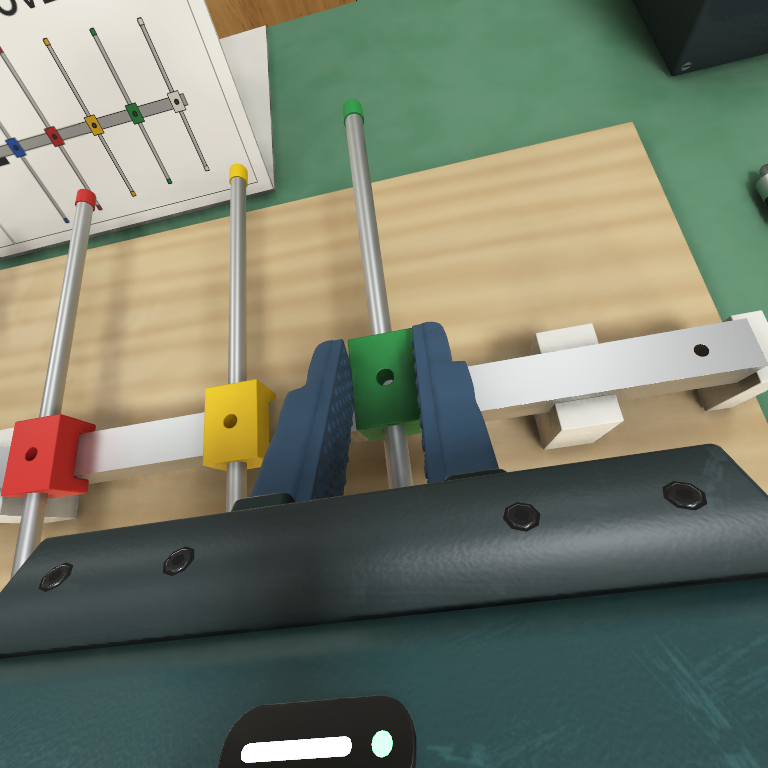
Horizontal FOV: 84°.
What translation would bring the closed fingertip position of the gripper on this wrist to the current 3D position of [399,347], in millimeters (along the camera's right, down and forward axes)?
(6, -3, -2)

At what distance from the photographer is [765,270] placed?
9.19 inches

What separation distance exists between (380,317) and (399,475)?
0.06 meters

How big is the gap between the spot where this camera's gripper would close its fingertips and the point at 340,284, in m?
0.13

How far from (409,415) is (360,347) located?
0.03 m

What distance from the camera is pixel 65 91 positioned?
0.888ft

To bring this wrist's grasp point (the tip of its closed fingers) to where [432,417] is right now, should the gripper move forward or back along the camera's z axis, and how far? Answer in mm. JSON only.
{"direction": "back", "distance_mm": 51}

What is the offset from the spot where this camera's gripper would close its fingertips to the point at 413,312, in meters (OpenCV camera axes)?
(0.018, -0.032, 0.097)

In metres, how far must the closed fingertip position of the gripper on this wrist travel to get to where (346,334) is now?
0.10

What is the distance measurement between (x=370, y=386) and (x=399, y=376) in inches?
0.42

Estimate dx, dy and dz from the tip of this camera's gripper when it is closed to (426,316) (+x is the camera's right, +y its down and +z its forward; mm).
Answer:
(25, -29, 95)

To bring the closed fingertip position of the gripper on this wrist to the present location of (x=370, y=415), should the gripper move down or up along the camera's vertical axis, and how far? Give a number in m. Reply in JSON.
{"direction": "down", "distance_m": 0.021}

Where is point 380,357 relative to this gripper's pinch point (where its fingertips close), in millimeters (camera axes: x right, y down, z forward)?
(-1, 1, -2)

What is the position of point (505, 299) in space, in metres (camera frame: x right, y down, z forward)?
(0.069, -0.048, 0.242)

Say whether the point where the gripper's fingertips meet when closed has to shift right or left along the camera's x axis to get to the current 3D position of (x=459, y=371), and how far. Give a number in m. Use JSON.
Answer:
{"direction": "right", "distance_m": 0.021}

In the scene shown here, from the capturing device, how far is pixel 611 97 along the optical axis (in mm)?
291

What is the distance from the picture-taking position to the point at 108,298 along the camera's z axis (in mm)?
295

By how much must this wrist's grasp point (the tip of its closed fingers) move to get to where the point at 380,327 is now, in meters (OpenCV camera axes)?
(-0.001, -0.011, 0.004)

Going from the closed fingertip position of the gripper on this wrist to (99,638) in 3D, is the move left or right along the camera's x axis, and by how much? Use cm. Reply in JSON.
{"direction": "left", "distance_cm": 3.7}

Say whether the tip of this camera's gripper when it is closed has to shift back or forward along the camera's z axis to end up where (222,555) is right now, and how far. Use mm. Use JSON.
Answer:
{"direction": "back", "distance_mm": 89}
